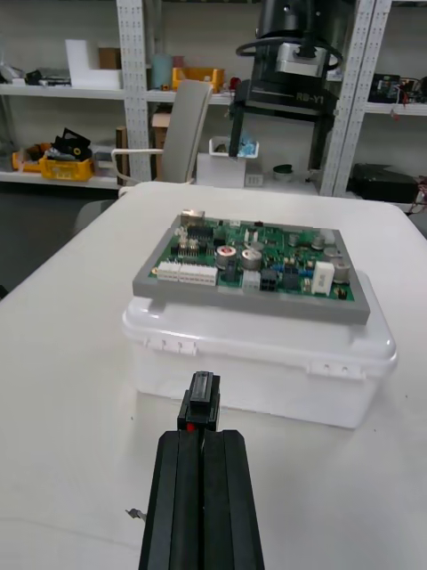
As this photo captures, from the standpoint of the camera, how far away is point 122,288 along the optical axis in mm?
546

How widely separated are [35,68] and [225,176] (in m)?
1.699

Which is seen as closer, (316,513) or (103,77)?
(316,513)

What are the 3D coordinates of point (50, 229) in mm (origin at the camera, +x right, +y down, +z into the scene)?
(-1065, -362, 2310)

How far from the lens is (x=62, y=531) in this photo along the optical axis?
260 mm

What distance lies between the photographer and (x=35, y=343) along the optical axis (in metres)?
0.432

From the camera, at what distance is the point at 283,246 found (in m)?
0.354

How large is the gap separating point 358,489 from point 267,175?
2666 mm

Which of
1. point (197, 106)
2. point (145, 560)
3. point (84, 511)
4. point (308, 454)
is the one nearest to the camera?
point (145, 560)

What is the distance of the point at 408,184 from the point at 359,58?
35.21 inches

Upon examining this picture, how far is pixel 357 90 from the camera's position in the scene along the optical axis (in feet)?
7.081

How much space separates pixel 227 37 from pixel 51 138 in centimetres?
159.0

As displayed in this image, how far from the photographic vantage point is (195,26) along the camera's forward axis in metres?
2.452

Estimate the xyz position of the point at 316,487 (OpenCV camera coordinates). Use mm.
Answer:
(90, 174, 294)

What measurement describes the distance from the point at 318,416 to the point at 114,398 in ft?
0.684

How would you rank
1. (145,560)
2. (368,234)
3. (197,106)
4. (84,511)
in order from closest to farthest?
(145,560)
(84,511)
(368,234)
(197,106)

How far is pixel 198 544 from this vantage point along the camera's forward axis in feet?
0.239

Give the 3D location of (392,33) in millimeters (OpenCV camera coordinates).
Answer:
(1155, -1587, 2187)

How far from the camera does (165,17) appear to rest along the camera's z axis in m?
2.442

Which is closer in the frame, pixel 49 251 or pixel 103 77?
pixel 49 251

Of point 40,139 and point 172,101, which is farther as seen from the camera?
point 40,139

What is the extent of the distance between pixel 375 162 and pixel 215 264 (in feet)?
9.091

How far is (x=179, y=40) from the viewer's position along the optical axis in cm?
250.5
